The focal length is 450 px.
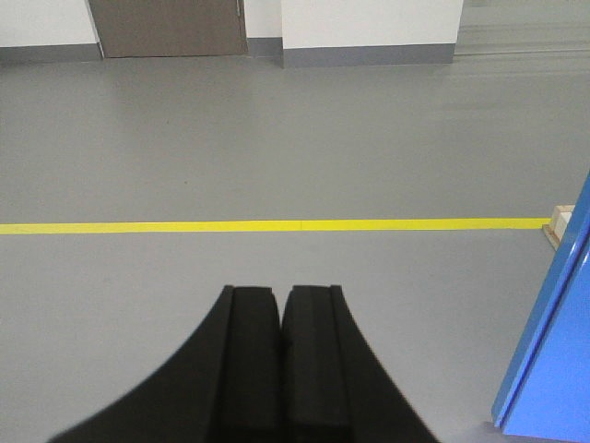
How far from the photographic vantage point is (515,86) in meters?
2.296

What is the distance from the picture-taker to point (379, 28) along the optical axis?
2.540 meters

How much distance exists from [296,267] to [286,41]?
5.483 feet

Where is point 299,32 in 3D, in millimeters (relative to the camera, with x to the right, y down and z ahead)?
(89, -950, 2584)

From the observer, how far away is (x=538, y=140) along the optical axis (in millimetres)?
1863

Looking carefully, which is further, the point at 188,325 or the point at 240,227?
the point at 240,227

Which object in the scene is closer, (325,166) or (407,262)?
(407,262)

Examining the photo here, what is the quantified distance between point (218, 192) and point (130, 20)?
1.728m

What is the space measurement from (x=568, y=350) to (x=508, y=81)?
193.1 centimetres

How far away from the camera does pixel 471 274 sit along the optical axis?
1298 millimetres

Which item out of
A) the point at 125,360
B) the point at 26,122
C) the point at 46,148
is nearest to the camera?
the point at 125,360

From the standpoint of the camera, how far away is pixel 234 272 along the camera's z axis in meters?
1.361

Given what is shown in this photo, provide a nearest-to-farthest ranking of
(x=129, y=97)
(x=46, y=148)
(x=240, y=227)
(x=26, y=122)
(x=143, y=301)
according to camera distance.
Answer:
(x=143, y=301), (x=240, y=227), (x=46, y=148), (x=26, y=122), (x=129, y=97)

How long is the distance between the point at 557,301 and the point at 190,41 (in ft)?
8.784

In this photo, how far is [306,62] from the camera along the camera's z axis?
267.2cm

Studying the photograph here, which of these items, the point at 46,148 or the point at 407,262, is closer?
the point at 407,262

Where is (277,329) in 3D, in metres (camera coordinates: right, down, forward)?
(-0.001, 0.032, 0.116)

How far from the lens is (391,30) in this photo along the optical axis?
2542mm

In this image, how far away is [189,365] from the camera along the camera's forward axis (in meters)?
0.095

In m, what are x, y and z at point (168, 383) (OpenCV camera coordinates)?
(-0.022, 0.035, 0.089)

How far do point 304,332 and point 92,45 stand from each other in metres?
3.260

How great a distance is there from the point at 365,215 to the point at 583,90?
1.467 metres

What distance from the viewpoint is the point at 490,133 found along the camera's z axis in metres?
1.935
